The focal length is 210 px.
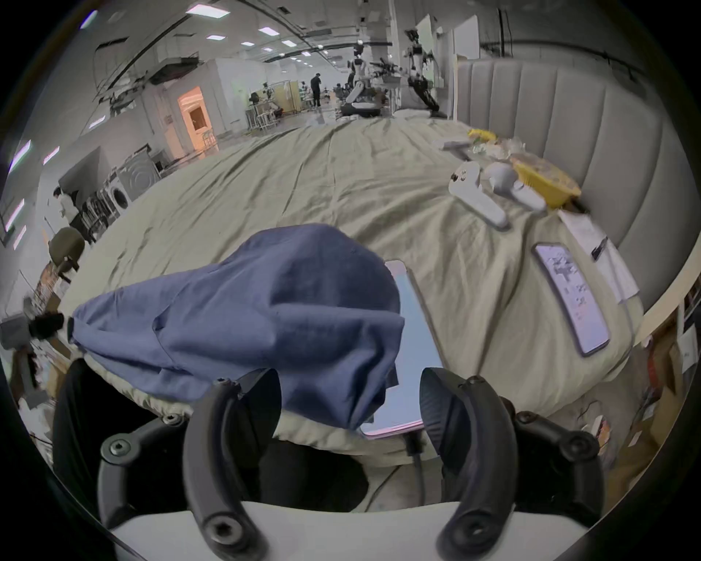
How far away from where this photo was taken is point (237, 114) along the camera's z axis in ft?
14.598

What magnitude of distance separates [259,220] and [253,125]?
6698 millimetres

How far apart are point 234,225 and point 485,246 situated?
1.202 ft

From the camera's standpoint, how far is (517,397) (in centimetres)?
11.5

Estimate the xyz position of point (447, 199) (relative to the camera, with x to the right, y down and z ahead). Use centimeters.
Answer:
(15.2, -12.8, 28.8)

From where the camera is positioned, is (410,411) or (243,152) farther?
(243,152)

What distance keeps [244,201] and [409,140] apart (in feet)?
1.554

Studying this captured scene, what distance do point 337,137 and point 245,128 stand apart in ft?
22.719

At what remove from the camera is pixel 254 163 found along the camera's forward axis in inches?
19.70

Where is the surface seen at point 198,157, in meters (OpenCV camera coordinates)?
(-4.146, -3.342, 3.957)

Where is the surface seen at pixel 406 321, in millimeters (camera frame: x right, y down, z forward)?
(47, 34, 169)

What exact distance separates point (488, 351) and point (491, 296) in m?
0.058

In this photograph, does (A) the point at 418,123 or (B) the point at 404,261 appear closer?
(B) the point at 404,261

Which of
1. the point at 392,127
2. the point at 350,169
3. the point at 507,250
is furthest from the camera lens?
the point at 392,127

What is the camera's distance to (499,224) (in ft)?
0.770

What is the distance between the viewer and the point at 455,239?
9.06 inches

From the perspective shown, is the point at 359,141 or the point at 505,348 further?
the point at 359,141

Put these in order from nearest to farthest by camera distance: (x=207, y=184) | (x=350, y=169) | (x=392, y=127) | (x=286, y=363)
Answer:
(x=286, y=363)
(x=350, y=169)
(x=207, y=184)
(x=392, y=127)

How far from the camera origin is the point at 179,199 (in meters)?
0.445

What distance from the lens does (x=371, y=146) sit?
18.49 inches

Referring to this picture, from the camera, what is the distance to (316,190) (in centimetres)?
33.3

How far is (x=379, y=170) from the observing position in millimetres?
364

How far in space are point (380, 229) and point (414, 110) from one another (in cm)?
284.9
